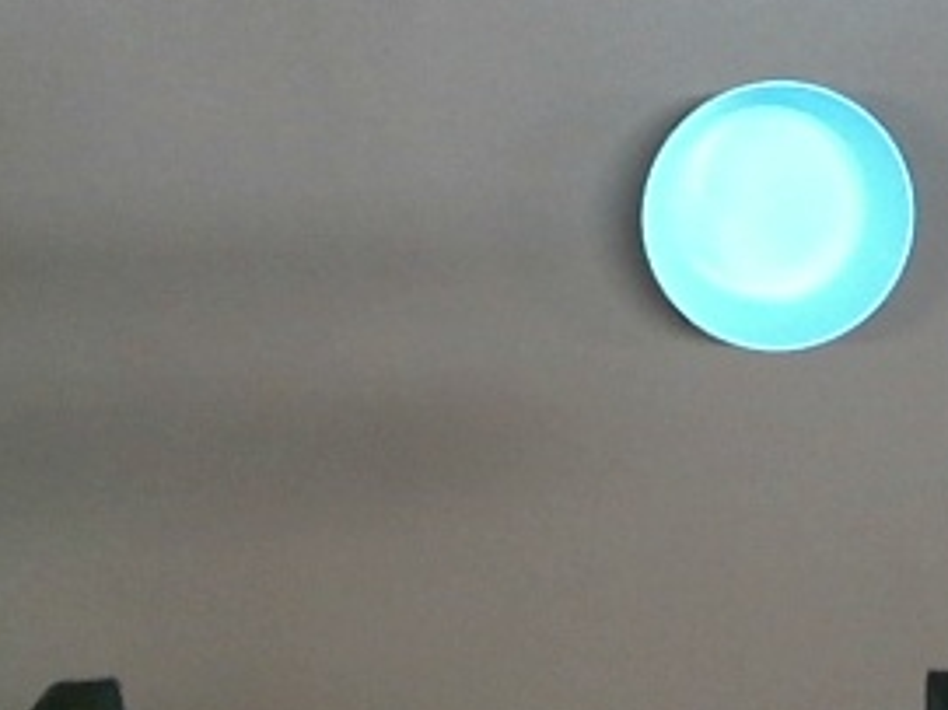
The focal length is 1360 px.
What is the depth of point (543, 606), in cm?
66.8
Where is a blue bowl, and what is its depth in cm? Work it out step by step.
Pixel: (774, 208)
Edges: (718, 96), (839, 337)
Apparent size = sqrt((839 - 718)**2 + (337 - 96)**2) = 270 px
True size ~ 12.3 cm
Distance from the camera = focal length * true size / apparent size = 1360 * 12.3 / 270 = 62.0 cm
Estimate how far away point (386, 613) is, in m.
0.667
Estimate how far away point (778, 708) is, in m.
0.677
